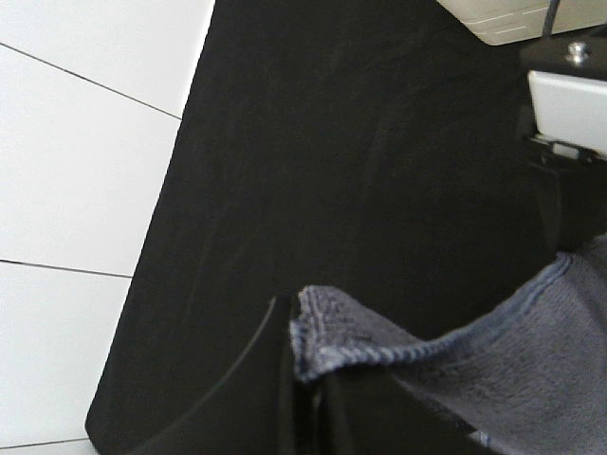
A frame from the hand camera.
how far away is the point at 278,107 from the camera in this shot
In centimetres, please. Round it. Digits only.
91
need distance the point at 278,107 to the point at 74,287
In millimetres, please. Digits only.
592
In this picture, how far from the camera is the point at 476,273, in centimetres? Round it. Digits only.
57
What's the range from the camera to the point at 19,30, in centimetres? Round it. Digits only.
89
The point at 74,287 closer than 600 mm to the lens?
no
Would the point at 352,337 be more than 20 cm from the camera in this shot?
no
